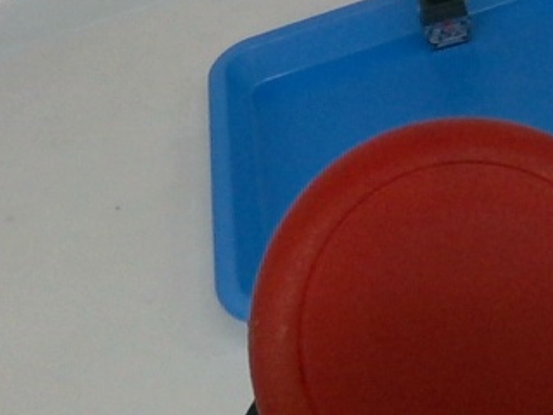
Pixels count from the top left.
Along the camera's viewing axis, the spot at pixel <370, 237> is 62 millimetres out.
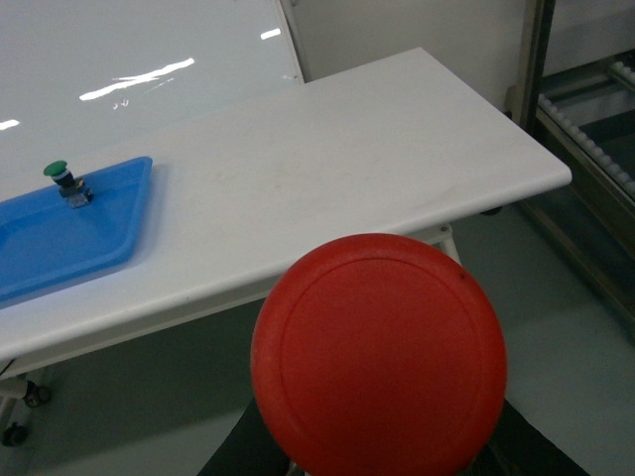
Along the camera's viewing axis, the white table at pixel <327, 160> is 604 millimetres out.
